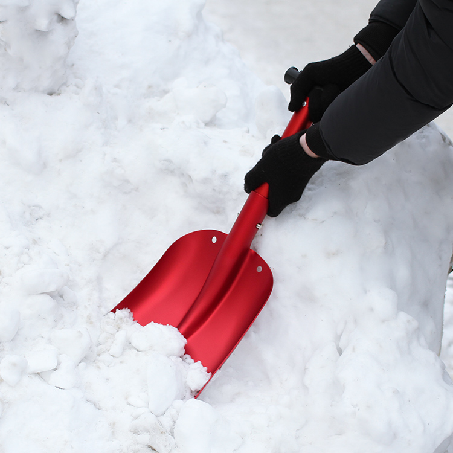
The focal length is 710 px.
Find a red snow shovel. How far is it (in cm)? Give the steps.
Position in the image: (211, 280)
Edges: (180, 331), (307, 106)
Size in the image = sqrt((307 - 180)^2 + (331 - 106)^2) = 258 px
Actual size: about 43.0 cm
Distance from the camera = focal length * actual size / size in the image = 710 * 43.0 / 258 = 118.3 cm
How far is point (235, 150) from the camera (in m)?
1.295
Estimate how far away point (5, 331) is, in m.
1.032
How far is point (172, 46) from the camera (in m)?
1.480
